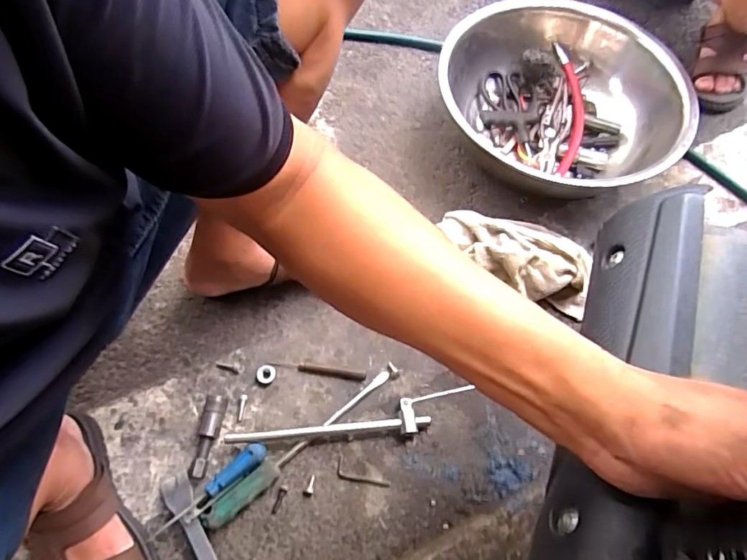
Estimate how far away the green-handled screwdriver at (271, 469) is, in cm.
61.1
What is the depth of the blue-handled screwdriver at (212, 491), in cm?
57.4
